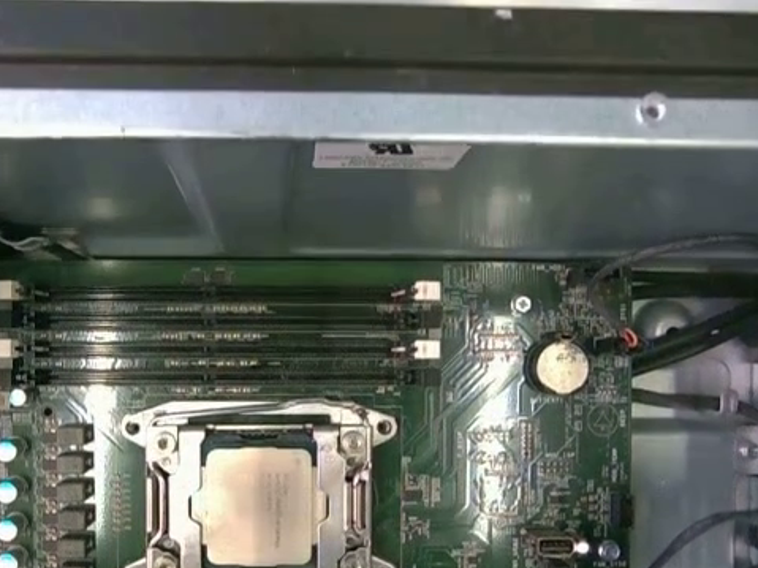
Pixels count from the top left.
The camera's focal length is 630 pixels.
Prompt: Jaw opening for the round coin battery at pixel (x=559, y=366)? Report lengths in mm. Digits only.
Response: 24

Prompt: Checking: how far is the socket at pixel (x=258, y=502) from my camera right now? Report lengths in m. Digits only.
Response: 0.232

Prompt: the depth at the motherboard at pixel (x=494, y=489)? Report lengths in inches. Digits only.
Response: 9.6

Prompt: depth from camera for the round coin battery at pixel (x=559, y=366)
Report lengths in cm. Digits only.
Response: 23.7

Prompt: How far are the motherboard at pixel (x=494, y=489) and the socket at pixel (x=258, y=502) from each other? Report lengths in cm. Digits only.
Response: 9.2

